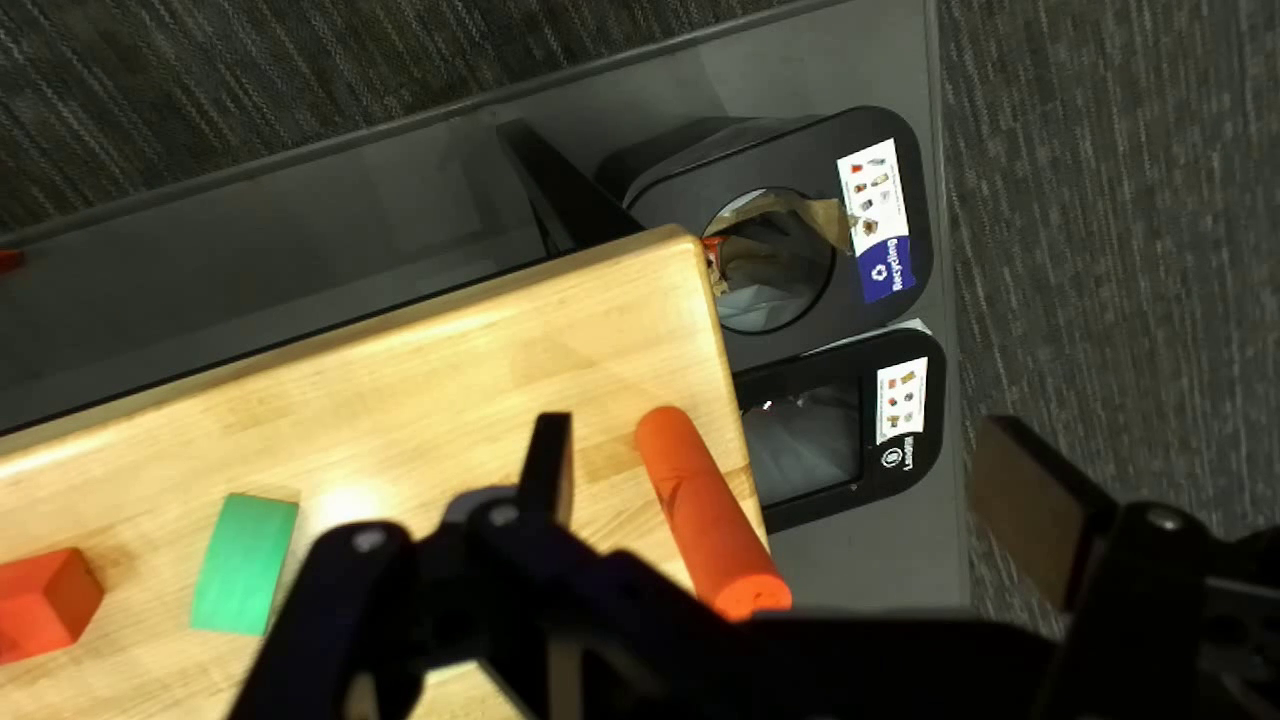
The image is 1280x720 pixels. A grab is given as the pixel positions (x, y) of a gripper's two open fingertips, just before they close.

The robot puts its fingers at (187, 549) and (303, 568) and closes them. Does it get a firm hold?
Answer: Yes

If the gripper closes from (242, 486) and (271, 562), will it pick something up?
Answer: No

